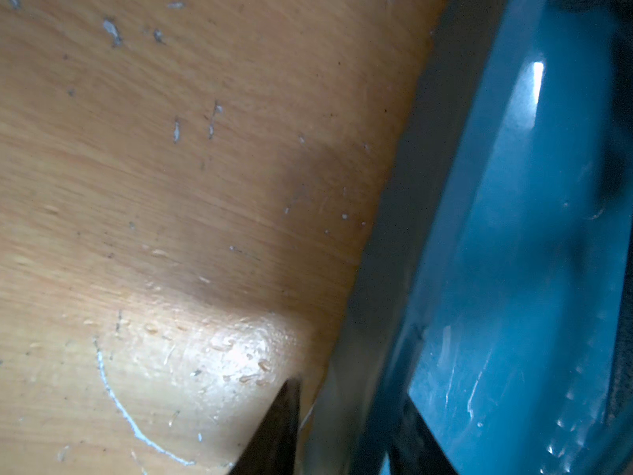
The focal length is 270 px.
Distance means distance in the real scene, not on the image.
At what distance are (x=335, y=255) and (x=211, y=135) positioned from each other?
6.8 cm

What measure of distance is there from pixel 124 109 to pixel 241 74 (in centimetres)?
4.2

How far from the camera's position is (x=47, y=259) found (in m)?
0.101

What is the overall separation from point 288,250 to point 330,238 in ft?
0.064

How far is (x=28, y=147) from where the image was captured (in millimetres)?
95

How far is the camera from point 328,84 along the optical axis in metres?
0.109

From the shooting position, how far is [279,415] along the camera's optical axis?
0.246 ft

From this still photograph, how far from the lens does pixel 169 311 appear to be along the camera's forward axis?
0.113 meters

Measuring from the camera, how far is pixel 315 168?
0.114 meters

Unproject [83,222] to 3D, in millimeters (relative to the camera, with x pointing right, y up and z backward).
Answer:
(-83, 5, -101)

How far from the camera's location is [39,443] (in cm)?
11.3

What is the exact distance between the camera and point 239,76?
10.2cm

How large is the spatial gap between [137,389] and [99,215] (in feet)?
0.225

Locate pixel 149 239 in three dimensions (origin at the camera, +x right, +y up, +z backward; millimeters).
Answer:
(-63, -1, -106)

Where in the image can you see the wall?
[524, 287]
